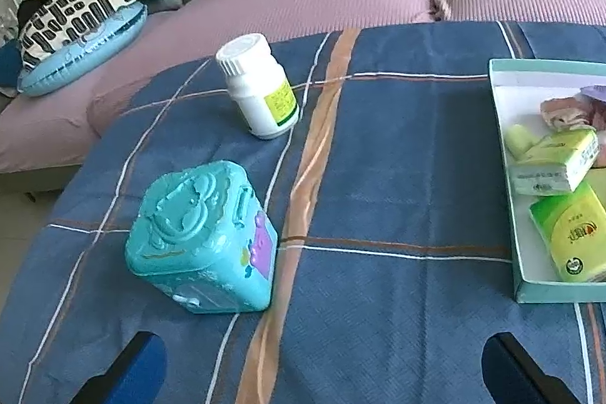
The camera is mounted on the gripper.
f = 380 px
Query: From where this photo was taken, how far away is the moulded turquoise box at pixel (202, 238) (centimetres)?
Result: The depth is 20.6 centimetres.
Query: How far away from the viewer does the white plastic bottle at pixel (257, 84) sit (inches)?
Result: Roughly 13.2 inches from the viewpoint.
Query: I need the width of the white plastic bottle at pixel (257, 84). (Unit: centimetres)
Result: About 5.6 centimetres across.
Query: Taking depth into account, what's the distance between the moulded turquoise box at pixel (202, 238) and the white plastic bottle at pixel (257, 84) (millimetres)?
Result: roughly 189 millimetres
